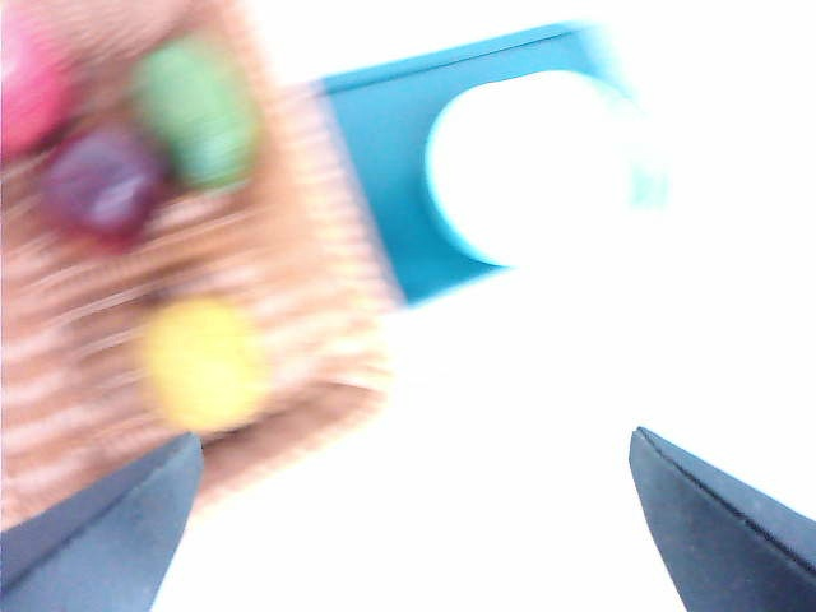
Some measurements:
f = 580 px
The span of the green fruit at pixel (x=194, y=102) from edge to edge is 5 centimetres.
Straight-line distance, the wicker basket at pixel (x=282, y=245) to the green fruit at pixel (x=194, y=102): 9 centimetres.
